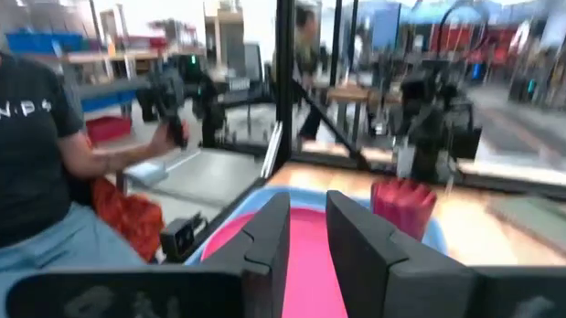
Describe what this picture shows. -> A black gripper points at a round pink item on a larger light blue one on a wooden table, with a dark red cup-like object nearby and a person and a busy workshop behind.
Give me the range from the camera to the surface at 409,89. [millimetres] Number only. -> 570
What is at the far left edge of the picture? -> A person in a black T-shirt
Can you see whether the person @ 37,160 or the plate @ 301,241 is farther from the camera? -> person
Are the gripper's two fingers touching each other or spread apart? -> Spread apart
